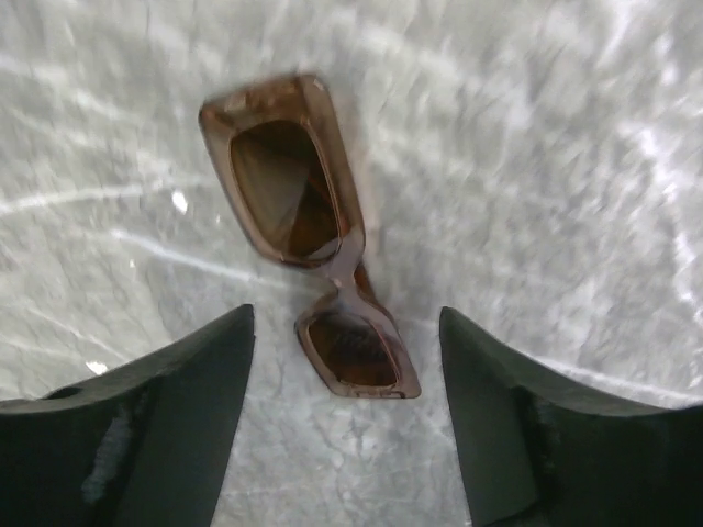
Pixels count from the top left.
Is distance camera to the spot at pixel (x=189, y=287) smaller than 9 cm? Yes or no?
No.

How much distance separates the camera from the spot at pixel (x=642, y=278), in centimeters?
19.5 cm.

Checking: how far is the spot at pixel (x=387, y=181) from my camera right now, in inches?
6.5 in.

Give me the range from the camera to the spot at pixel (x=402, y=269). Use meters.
0.188 m.

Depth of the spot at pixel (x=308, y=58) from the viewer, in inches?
5.6 in.

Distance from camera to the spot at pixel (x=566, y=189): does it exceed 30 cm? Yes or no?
No.

